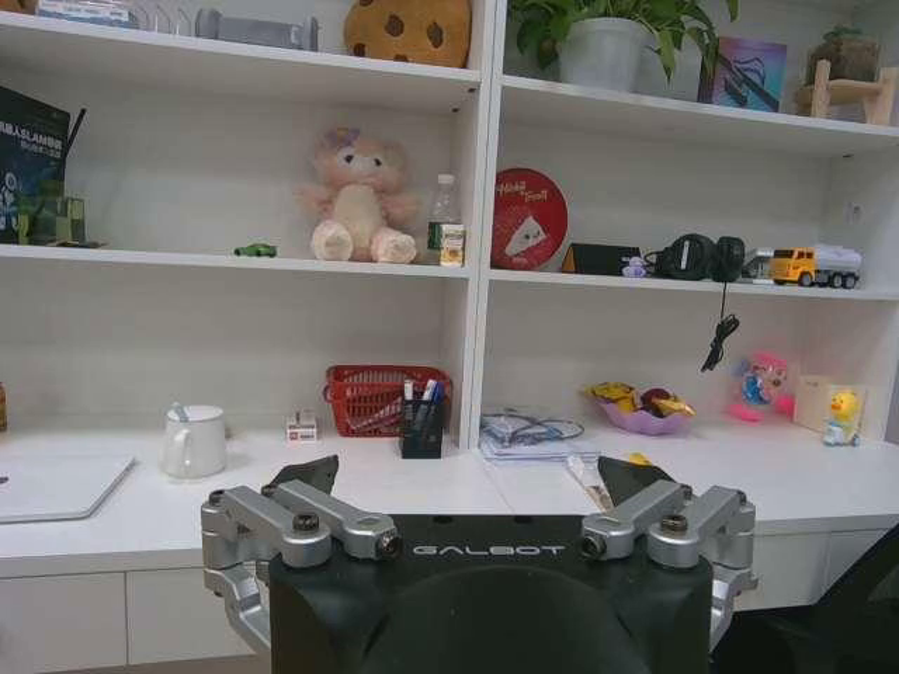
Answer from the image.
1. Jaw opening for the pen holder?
73 millimeters
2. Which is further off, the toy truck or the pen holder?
the toy truck
